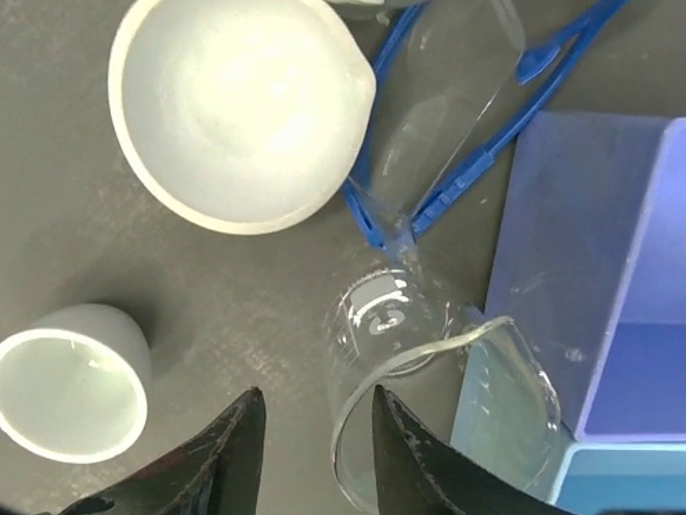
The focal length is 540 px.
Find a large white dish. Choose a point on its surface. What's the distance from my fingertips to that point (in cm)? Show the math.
Where the fingertips would meet: at (318, 402), depth ≈ 14.9 cm
Large white dish: at (235, 103), depth ≈ 14.6 cm
Ahead = object depth - fingertip depth = 14.6 - 14.9 = -0.3 cm
Right of the fingertips ≈ -2.2 cm
Down from the fingertips ≈ -8.1 cm
Distance = √(ahead² + right² + down²) = √((-0.3)² + (-2.2)² + (-8.1)²) = 8.4 cm
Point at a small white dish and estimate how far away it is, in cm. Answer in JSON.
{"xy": [69, 386], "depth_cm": 17.2}
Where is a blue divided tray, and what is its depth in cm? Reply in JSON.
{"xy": [678, 255], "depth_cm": 19.1}
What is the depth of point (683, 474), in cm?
23.9
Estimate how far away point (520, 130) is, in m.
0.169
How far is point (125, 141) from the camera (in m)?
0.139
